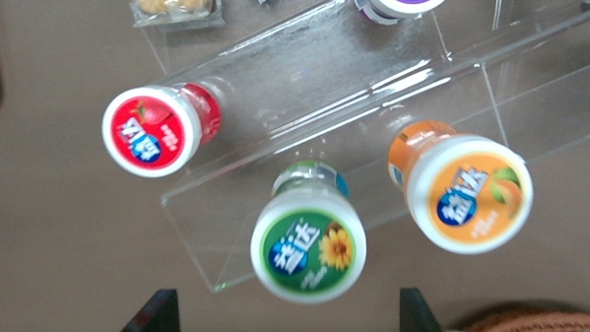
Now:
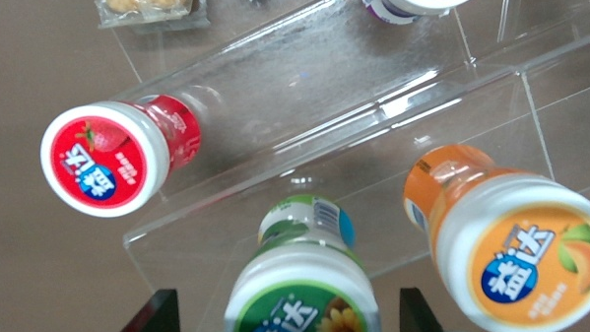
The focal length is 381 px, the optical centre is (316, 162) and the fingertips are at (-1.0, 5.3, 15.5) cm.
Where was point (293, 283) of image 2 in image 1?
[302, 211]
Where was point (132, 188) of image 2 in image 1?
[173, 153]
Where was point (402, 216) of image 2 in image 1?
[387, 179]
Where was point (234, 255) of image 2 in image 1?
[251, 211]
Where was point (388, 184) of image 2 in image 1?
[376, 155]
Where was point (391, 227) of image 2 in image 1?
[379, 189]
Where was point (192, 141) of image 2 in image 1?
[214, 121]
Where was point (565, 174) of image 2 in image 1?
[518, 146]
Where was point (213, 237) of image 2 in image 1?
[234, 197]
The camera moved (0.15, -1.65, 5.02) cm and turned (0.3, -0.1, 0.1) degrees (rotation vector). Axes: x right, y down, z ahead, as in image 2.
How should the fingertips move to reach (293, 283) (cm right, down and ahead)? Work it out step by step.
Match in image 1: (302, 211)
Lens distortion: small
Corrected for the turn = (302, 211) rotated by (-0.3, 0.1, -0.1) degrees = (303, 213)
Disparity in y = 213 - 283 = -70 px
Pixels from centre = 213 - 162 = 51 px
Depth = (focal length * move down - pixels from centre * move ahead) / disparity = (381 * (-1.65) - 51 * 5.02) / (-70) = (-628.65 - 256.02) / (-70) = -884.67 / (-70) = 12.6 cm
Right of the camera = (x - centre x) * depth / focal length = (293 - 316) * 12.6 / 381 = -0.8 cm
Down from the camera = (y - centre y) * depth / focal length = (283 - 162) * 12.6 / 381 = 4.0 cm
Offset = (right, down, depth) - fingertips = (-0.8, 4.0, 12.6) - (-1.0, 5.3, 15.5) = (0.2, -1.3, -2.9) cm
If I closed now, would that point be between the fingertips? maybe
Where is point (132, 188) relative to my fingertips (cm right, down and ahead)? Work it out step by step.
Match in image 1: (173, 153)
Lens distortion: small
Corrected for the turn = (173, 153) rotated by (-0.3, 0.1, -0.1) degrees = (174, 155)
Disparity in x = 174 - 132 = 42 px
Pixels from centre = 174 - 316 = -142 px
Depth = (focal length * move right - pixels from centre * move ahead) / disparity = (381 * 0.15 - (-142) * 5.02) / 42 = (57.15 - (-712.84)) / 42 = 769.99 / 42 = 18.3 cm
Right of the camera = (x - centre x) * depth / focal length = (132 - 316) * 18.3 / 381 = -8.8 cm
Down from the camera = (y - centre y) * depth / focal length = (188 - 162) * 18.3 / 381 = 1.2 cm
Offset = (right, down, depth) - fingertips = (-8.8, 1.2, 18.3) - (-1.0, 5.3, 15.5) = (-7.8, -4.1, 2.8) cm
If I closed now, would that point be between the fingertips? no
